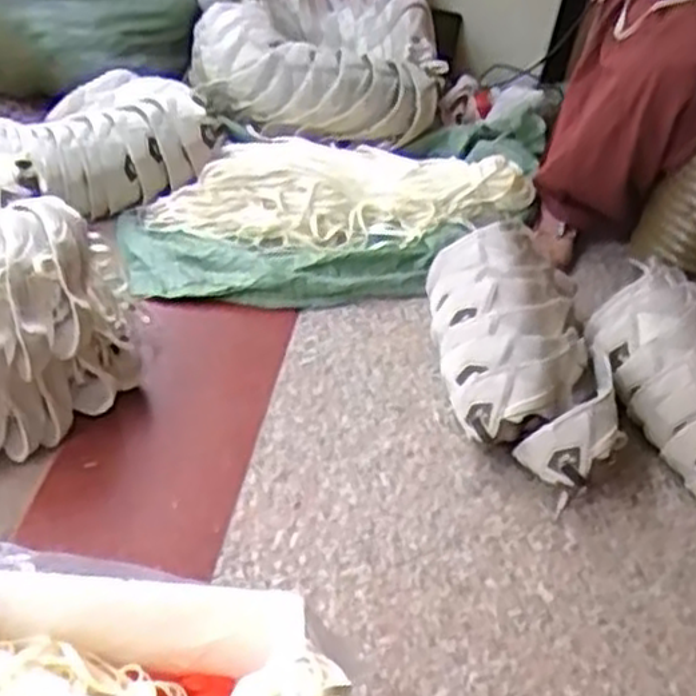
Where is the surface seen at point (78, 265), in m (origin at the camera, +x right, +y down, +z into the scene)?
(-0.298, -0.091, 1.048)

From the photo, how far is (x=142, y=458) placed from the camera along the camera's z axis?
1.113 metres

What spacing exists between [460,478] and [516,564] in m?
0.132

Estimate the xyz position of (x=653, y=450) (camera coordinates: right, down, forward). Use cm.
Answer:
(38.6, 13.0, 119.1)

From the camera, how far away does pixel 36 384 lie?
3.535 ft

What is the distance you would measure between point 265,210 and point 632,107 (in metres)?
0.539

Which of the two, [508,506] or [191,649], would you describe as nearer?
[191,649]

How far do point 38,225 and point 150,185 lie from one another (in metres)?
0.424

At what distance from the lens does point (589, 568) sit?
1.056m

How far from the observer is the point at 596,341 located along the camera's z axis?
1.212 m

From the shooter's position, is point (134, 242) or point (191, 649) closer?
point (191, 649)

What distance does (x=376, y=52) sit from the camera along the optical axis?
1.580 m

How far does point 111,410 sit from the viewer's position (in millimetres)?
1167

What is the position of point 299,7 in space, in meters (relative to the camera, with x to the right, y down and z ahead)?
(-0.080, -0.568, 1.601)

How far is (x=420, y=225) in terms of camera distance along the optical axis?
55.67 inches

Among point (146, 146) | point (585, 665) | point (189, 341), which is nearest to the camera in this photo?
point (585, 665)

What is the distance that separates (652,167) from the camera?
4.301ft

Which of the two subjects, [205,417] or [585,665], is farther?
[205,417]

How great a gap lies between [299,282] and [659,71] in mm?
546

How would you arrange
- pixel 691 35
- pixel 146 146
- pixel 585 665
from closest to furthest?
pixel 585 665 < pixel 691 35 < pixel 146 146

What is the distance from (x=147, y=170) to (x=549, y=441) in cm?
76.7

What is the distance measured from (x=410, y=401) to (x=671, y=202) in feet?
1.586

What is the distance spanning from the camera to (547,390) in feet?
3.631
